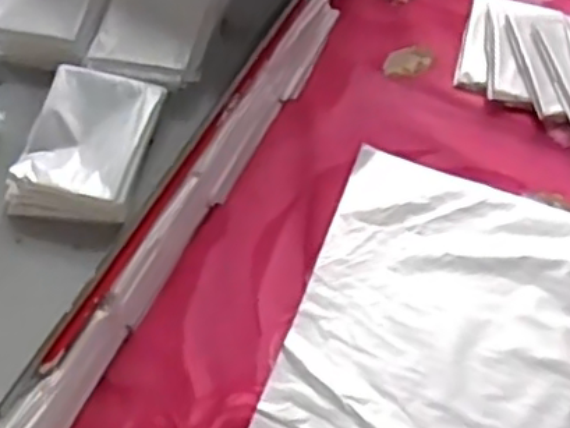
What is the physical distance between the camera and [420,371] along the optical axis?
44.5 centimetres

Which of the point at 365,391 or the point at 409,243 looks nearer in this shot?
the point at 365,391

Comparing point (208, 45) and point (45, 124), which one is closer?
point (45, 124)

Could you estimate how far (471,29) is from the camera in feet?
1.824

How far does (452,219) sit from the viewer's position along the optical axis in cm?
49.1

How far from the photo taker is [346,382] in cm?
44.2

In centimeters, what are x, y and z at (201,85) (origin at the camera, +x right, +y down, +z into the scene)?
(-5.1, -7.9, 49.9)

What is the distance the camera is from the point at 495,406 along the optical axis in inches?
17.09

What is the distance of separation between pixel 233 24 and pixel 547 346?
272 millimetres

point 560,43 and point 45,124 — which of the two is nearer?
point 45,124

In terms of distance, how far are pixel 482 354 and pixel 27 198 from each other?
26.3 cm

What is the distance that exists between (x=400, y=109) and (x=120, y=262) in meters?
0.207

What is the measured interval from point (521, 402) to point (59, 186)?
27.0 centimetres

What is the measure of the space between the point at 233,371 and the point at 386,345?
84 mm

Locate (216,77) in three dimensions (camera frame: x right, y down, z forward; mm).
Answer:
(-42, -85, 502)

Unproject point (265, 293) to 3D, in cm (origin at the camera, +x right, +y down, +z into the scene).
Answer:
(-1.1, 4.4, 47.1)

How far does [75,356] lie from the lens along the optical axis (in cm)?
43.5

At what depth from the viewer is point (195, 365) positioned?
456 mm

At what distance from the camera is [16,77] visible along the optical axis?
0.520 metres

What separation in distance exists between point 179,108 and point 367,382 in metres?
0.192

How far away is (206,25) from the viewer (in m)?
0.513
